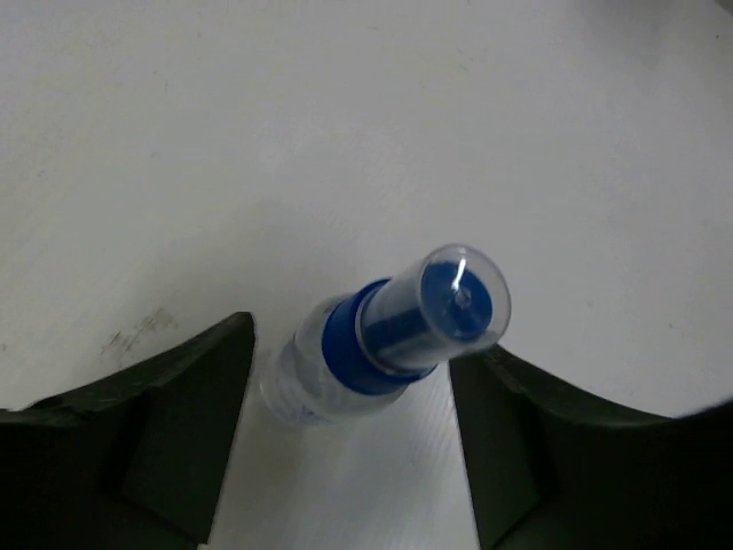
Of pixel [282, 328] and pixel [451, 269], the one nearer the lens is pixel [451, 269].
Of pixel [42, 317] and pixel [467, 59], the one nearer the lens is pixel [42, 317].
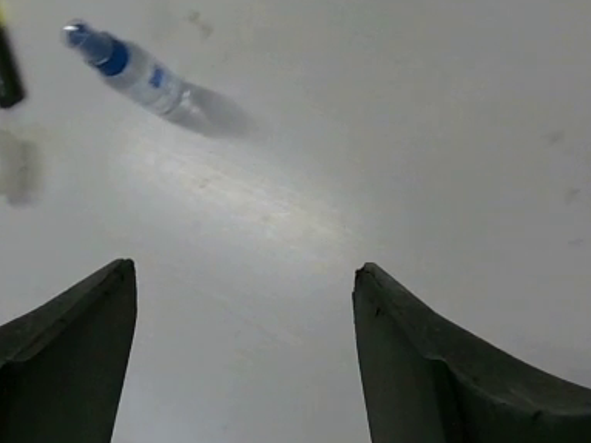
Of pixel [3, 247] and pixel [565, 320], the one nearer the lens is pixel [565, 320].
Of pixel [468, 371] and pixel [442, 311], the one nearer the lens is pixel [468, 371].
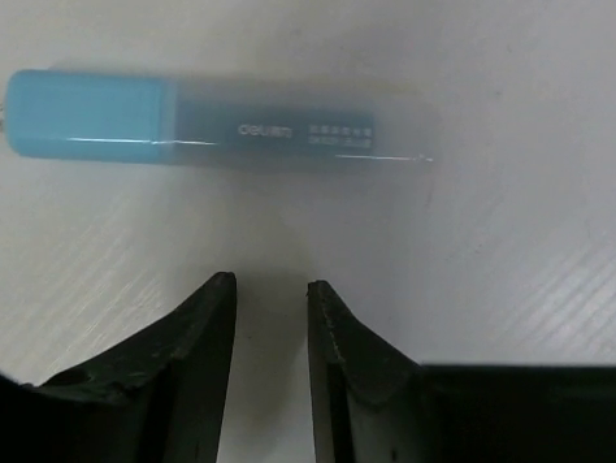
Of pixel [325, 290] and pixel [611, 241], the one nearer the lens is pixel [325, 290].
Of pixel [590, 202] and pixel [398, 359], the one nearer the lens is pixel [398, 359].
